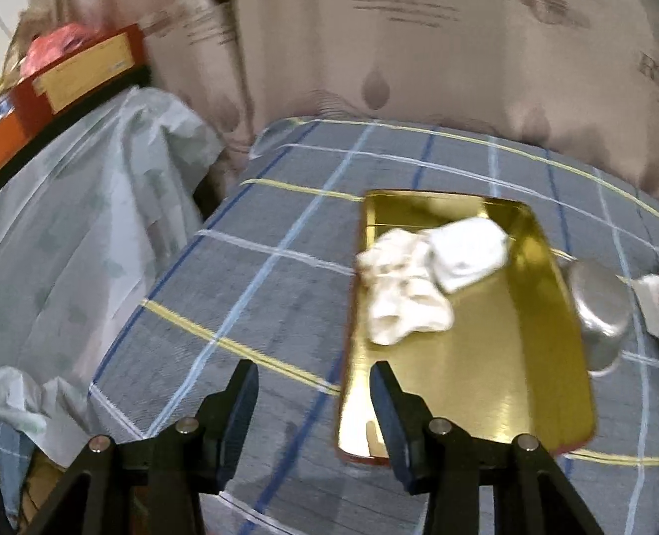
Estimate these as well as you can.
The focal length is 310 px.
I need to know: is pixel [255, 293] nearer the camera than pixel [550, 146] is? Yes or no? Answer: yes
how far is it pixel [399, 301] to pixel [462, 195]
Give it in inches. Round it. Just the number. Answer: 5
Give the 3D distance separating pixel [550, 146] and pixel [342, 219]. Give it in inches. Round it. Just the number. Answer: 16
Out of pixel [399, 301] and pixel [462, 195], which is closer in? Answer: pixel [399, 301]
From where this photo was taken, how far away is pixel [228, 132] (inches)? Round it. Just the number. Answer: 21
